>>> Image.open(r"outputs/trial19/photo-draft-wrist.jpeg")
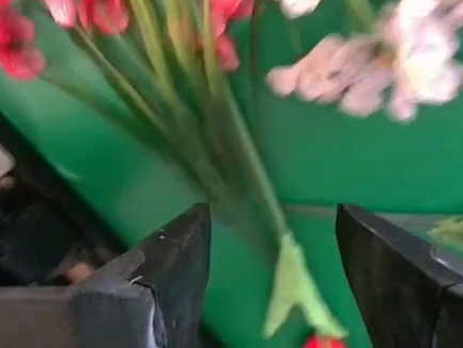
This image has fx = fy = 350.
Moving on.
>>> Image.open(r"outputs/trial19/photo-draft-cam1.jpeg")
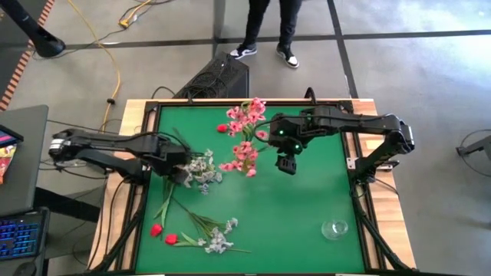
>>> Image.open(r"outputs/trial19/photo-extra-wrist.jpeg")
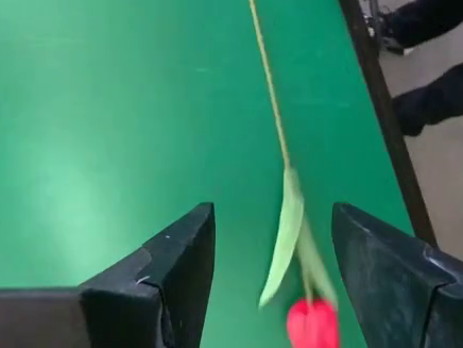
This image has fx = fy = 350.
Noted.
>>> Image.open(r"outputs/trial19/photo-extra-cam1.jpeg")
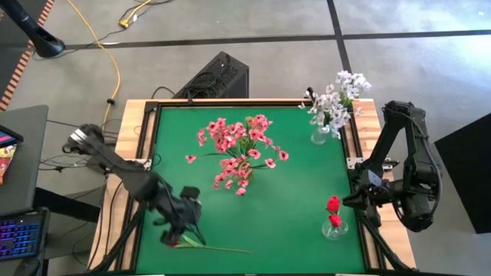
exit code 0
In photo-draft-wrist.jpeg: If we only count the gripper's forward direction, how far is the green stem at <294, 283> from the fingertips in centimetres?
9.0
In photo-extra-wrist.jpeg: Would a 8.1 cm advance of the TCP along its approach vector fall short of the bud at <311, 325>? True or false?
True
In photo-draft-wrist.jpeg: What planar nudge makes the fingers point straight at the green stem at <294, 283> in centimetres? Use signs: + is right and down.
(2.4, 9.9)
